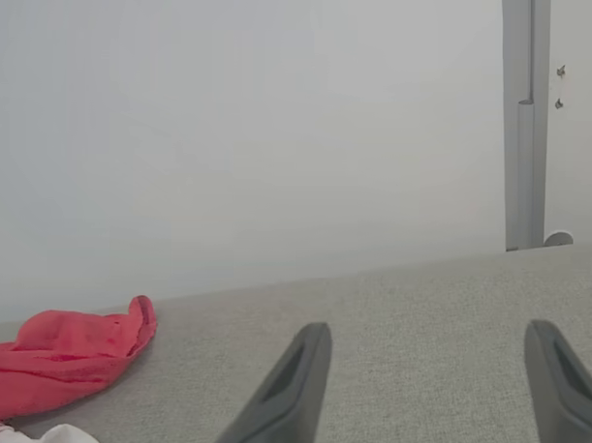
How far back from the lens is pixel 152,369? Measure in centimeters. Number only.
37.7

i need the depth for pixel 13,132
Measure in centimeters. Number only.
60.0

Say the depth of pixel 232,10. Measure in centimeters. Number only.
52.3

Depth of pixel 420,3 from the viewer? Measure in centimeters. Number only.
49.6

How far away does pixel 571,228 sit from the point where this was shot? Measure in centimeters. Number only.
64.2

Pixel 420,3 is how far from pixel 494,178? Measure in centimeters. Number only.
22.1

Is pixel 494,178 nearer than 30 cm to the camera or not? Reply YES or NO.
NO.

